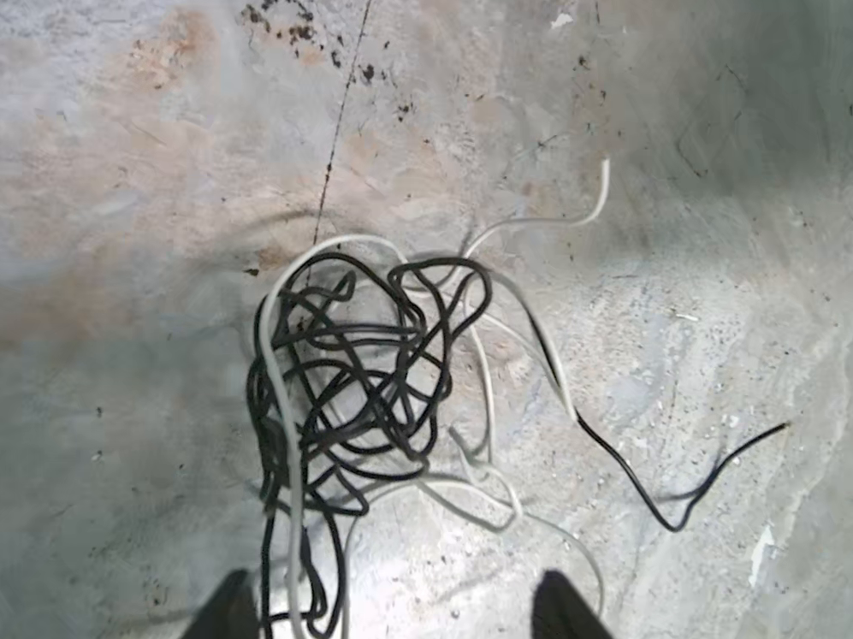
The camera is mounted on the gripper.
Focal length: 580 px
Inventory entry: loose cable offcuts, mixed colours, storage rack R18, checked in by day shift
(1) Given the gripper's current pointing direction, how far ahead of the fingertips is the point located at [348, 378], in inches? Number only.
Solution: 2.9
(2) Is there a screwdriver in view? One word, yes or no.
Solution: No
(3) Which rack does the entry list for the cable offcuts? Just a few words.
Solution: Rack R18
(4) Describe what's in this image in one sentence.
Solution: A tangle of black and white wires or cords lies on a worn, stained grey surface, with two dark gripper tips at the bottom edge.
